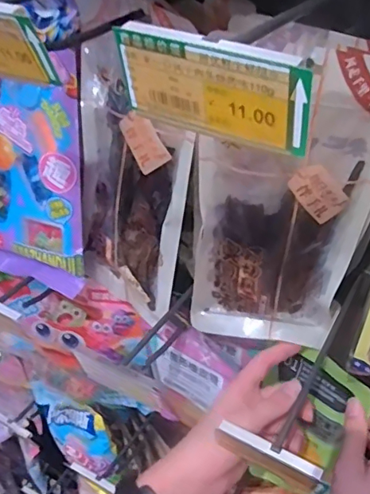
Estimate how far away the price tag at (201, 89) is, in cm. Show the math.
Opposite edges: (119, 57), (311, 103)
True size ≈ 8.3 cm
Apparent size = √((311 − 119)² + (103 − 57)²) = 197 px
Focal length ≈ 510 px
Distance from the camera = focal length × true size / apparent size = 510 × 8.3 / 197 = 21.5 cm
